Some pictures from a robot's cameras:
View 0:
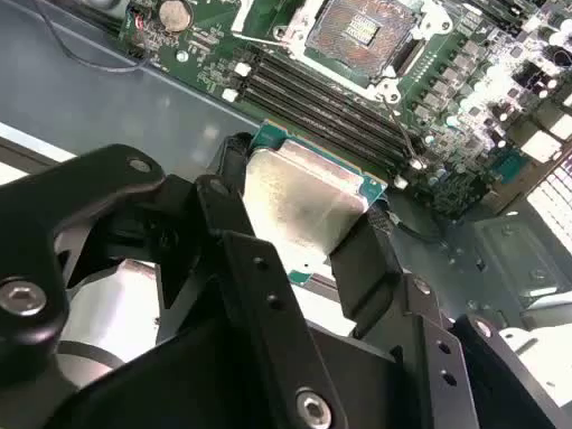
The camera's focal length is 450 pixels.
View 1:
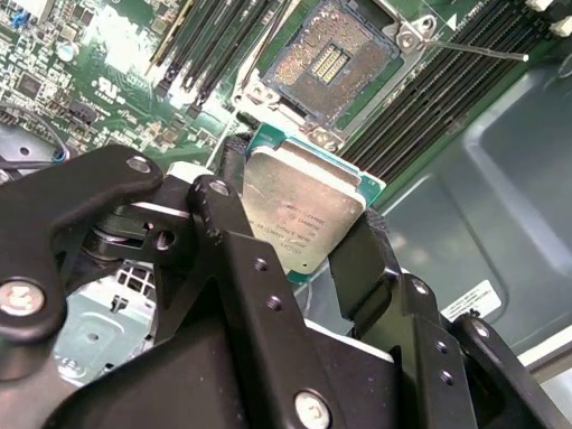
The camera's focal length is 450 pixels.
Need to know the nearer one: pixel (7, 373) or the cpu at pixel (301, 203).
pixel (7, 373)
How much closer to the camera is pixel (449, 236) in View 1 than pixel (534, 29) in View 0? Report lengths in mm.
59 mm
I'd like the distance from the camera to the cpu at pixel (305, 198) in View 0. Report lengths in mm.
153 mm
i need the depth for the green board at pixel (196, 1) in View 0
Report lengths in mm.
286 mm
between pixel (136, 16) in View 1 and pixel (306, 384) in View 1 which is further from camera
pixel (136, 16) in View 1
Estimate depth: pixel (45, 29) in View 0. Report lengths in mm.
272 mm
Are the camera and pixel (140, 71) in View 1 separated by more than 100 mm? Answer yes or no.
yes
